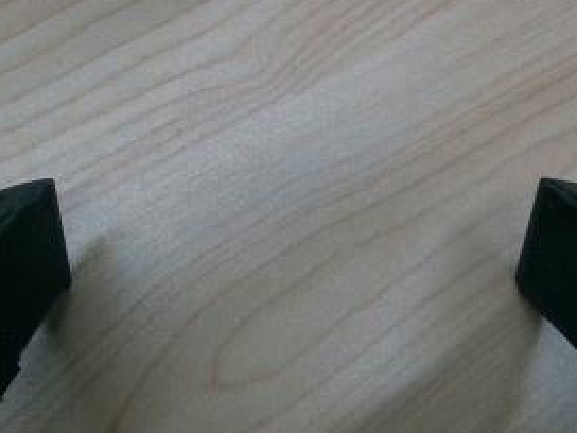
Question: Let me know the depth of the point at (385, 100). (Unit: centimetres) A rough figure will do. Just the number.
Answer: 11

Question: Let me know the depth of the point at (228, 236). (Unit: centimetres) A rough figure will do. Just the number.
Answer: 10

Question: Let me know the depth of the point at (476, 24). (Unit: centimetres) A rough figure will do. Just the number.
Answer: 12

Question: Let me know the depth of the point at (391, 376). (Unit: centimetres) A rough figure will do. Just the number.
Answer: 9

